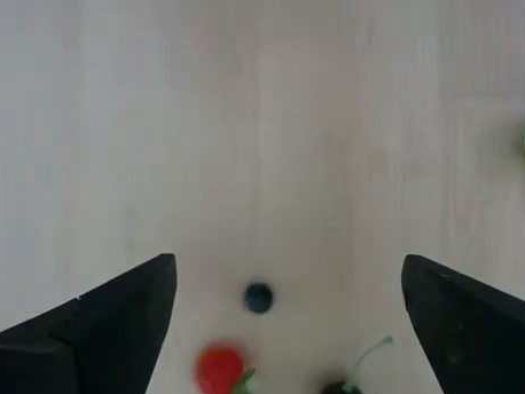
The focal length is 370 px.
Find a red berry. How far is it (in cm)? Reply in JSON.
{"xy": [220, 369], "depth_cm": 17.4}
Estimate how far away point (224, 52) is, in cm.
18.9
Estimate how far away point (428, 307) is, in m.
0.091
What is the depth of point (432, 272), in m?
0.091
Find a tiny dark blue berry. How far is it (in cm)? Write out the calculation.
Location: (257, 298)
Edge pixels: (259, 282), (259, 314)
Size in the image = 314 - 282 = 32 px
Actual size: about 1.6 cm
Depth = focal length * actual size / size in the image = 370 * 1.6 / 32 = 18.5 cm
